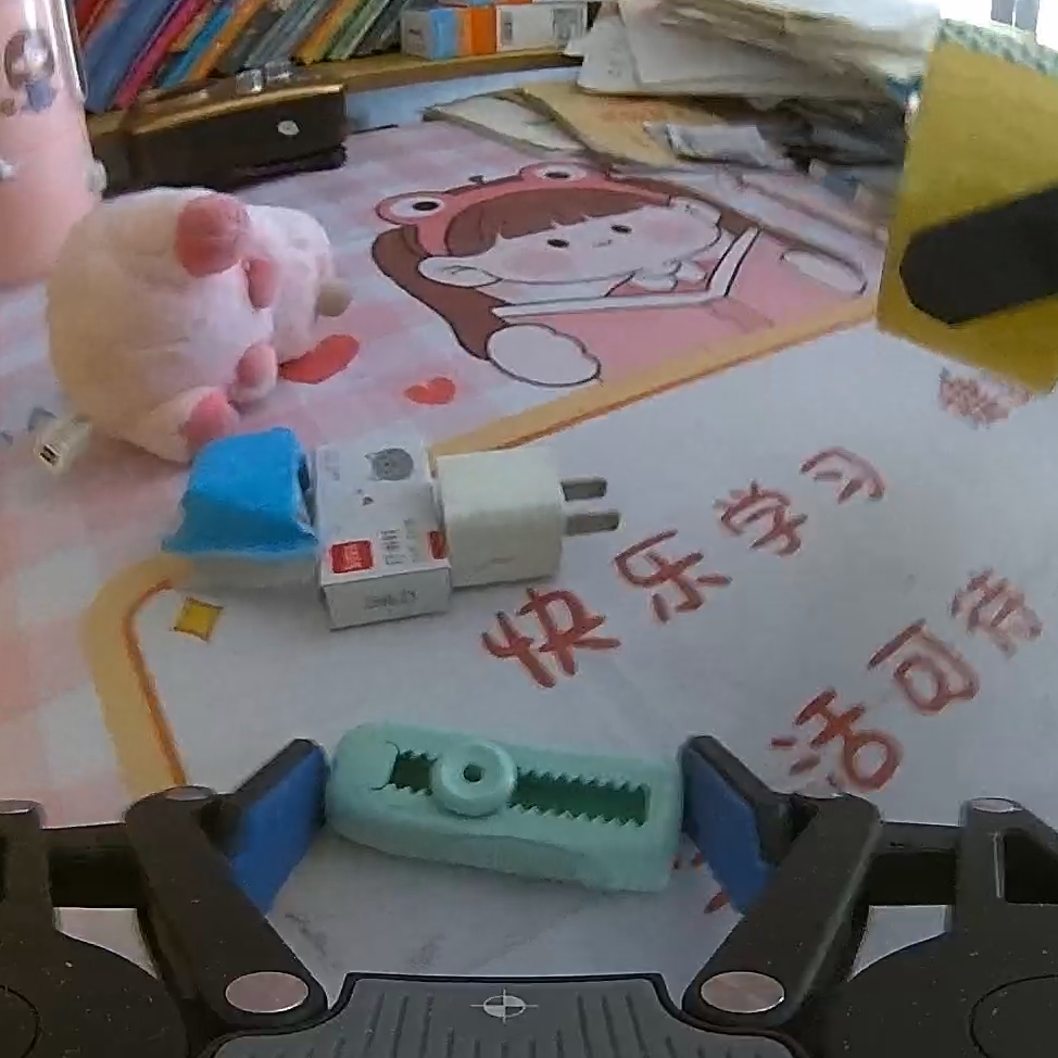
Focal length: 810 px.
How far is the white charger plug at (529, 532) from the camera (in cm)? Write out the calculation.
Actual size ≈ 3.3 cm
Endpoints: (520, 446), (535, 580)
Size in pixels = √((535 − 520)² + (580 − 446)²) = 135 px
Depth = focal length × actual size / size in pixels = 810 × 3.3 / 135 = 19.8 cm
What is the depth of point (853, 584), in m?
0.201
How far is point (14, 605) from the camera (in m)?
0.193
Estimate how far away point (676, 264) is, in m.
0.335
